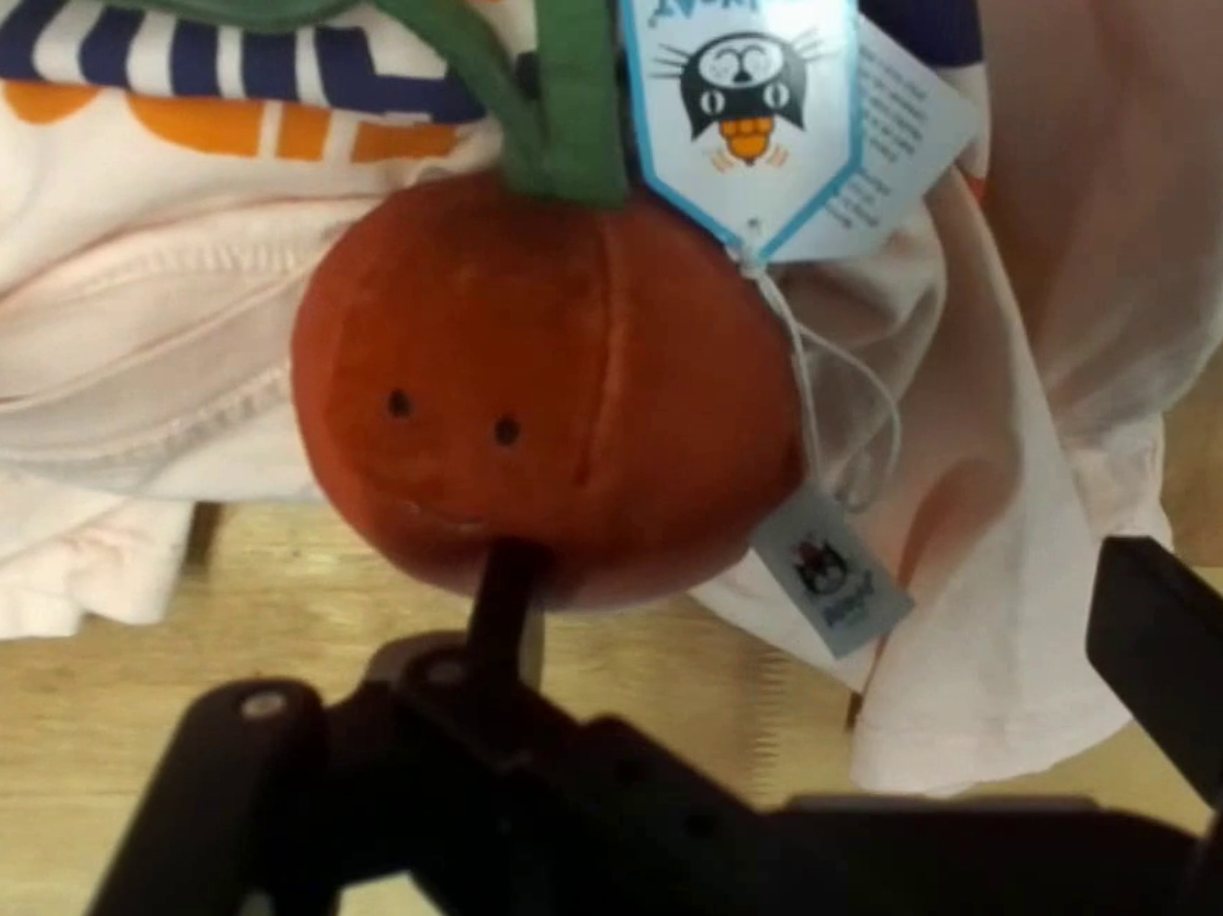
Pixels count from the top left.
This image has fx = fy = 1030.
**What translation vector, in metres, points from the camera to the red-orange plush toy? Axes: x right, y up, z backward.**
-0.012, 0.006, -0.144

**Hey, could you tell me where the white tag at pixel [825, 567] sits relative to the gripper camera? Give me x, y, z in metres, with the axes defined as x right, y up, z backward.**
0.034, -0.024, -0.175

